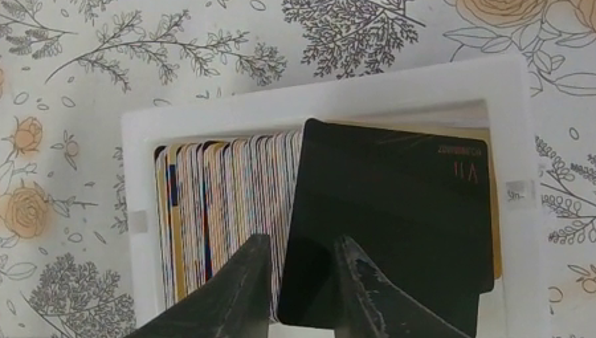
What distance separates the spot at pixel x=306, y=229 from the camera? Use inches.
Approx. 5.8 in
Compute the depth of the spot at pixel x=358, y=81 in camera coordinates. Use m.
Approx. 0.157 m
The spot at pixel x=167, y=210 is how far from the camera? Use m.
Approx. 0.176 m
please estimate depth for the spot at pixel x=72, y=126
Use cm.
Approx. 28.4 cm
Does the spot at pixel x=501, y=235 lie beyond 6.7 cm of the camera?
Yes
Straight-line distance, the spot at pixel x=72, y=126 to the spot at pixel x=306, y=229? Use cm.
Approx. 18.2 cm
